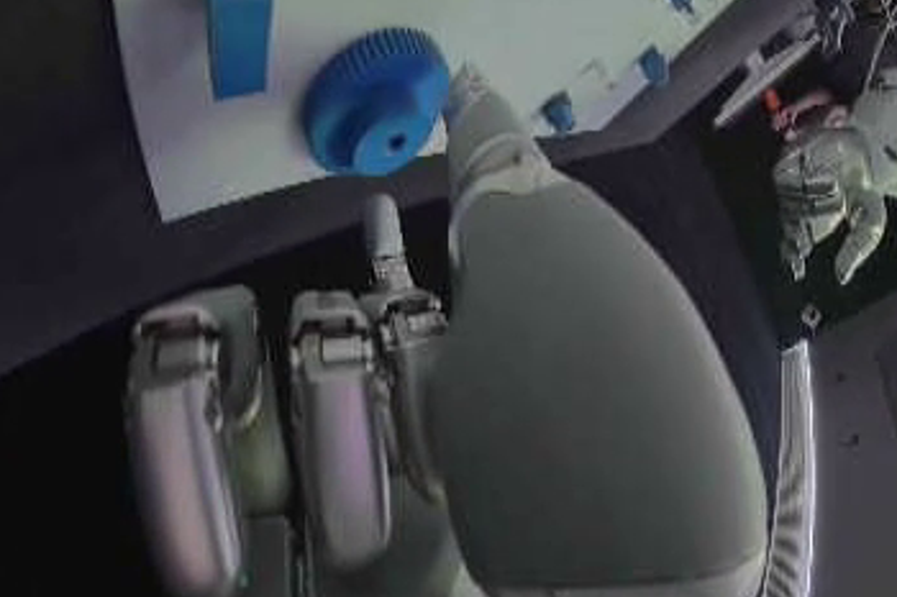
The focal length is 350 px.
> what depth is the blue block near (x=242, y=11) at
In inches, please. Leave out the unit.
2.0
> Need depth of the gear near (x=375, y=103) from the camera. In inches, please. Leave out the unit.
4.5
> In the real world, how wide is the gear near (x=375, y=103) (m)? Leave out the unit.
0.059
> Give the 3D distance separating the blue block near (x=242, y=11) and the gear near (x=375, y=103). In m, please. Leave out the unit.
0.065
